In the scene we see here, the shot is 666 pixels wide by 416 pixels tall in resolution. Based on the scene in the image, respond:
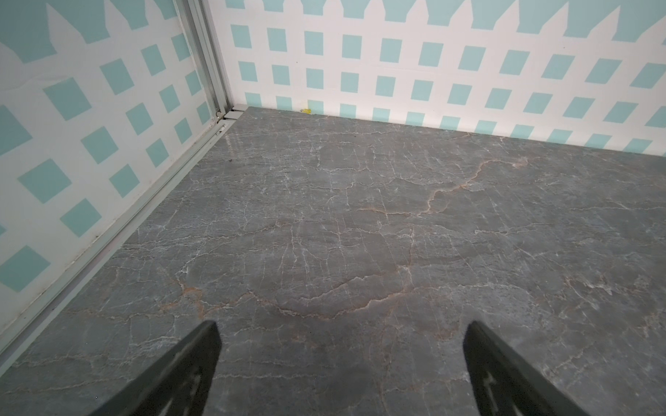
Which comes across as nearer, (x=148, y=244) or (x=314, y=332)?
(x=314, y=332)

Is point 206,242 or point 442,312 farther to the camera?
point 206,242

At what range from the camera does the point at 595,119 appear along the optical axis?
371mm

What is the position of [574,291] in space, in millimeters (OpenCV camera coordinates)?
(209, 68, 209)

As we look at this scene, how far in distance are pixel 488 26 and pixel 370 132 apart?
20.6 centimetres

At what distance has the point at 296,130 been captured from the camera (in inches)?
14.76

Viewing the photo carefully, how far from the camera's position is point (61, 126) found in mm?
246

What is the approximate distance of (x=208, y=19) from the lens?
37.4 centimetres

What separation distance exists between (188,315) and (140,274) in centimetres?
6.3

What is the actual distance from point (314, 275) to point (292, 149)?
7.35 inches

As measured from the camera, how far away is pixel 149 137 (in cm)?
34.2

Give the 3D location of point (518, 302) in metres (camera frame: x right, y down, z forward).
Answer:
(0.154, 0.073, 0.202)

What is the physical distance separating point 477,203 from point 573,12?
272mm

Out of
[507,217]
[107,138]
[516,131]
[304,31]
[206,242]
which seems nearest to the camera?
[206,242]

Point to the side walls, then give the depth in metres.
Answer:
[61, 156], 0.250 metres

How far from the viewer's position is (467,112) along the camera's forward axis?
401 millimetres

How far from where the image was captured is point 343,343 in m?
0.183

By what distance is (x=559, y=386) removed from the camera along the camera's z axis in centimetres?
16.6
